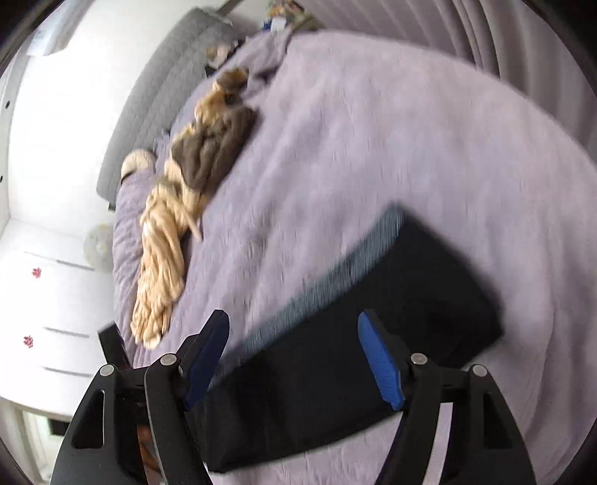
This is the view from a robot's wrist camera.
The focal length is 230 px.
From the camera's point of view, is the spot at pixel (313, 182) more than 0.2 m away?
yep

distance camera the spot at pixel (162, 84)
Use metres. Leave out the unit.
0.946

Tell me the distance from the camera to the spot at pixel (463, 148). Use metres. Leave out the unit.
0.156

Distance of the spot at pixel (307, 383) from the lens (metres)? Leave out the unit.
0.228

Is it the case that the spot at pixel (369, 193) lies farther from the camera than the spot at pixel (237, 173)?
nope

